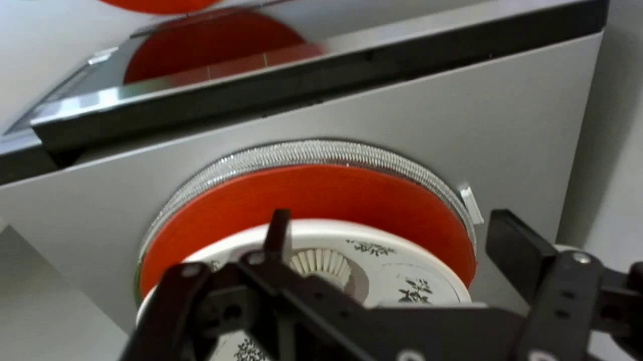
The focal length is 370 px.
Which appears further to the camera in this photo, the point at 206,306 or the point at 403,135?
the point at 403,135

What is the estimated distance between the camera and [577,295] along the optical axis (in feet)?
0.300

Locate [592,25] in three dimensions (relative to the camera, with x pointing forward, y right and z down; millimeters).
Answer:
(282, 206, -120)

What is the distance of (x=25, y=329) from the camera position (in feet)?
2.342

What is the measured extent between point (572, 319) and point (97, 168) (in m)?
0.355

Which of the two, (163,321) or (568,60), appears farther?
(568,60)

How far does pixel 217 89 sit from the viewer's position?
0.293 metres

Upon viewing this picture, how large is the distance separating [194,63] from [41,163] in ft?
0.579

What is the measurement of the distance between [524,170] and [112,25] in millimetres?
571

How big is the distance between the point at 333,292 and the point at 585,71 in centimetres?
32.5

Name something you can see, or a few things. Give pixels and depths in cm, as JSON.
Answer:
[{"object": "silvery-rimmed mat", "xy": [322, 150], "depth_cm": 32.3}, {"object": "red-orange plate", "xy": [332, 192], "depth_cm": 33.9}]

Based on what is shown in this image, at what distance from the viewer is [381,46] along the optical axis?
282mm

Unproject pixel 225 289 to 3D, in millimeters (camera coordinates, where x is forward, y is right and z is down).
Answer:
(110, -29, 32)

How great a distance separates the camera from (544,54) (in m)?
0.293

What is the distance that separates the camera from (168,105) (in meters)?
0.299

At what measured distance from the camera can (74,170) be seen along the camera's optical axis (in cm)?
32.7

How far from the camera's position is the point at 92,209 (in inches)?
13.87

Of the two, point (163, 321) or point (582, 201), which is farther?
point (582, 201)
